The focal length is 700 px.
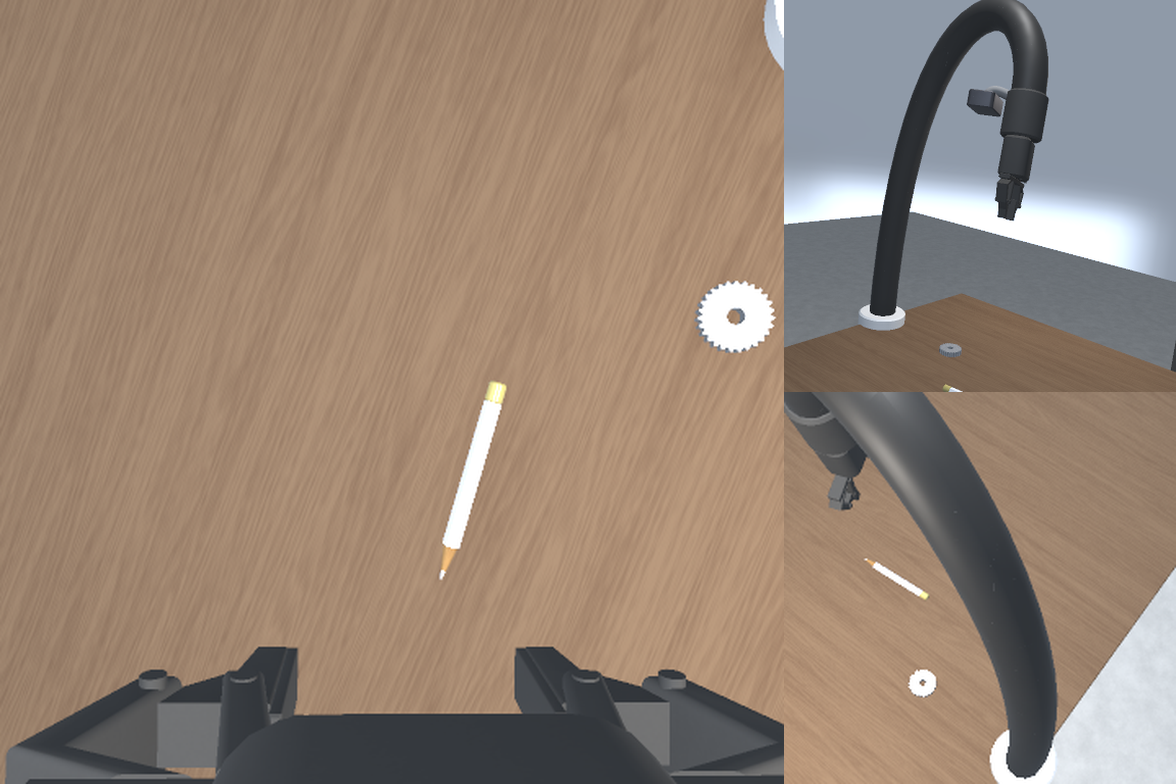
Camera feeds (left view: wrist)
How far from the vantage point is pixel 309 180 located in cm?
43.6

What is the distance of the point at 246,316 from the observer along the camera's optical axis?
0.442m

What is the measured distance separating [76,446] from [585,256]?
0.345 metres

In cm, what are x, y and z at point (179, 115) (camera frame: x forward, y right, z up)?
(45.2, -13.8, 17.9)

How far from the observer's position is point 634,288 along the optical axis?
0.403 metres

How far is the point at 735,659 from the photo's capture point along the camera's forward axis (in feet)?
1.281

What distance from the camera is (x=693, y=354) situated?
0.397 metres

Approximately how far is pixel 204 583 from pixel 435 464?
166 mm

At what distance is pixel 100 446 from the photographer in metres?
0.457

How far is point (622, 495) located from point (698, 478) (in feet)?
0.138

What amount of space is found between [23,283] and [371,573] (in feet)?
0.990

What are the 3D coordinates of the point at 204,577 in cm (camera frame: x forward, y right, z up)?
(44.3, -11.9, -11.8)

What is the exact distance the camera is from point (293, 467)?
1.426ft

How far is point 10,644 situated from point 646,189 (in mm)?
496

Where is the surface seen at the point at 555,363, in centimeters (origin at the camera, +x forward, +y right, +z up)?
(40.9, 9.6, 1.7)

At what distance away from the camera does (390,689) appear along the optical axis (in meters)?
0.422

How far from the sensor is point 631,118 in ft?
1.328
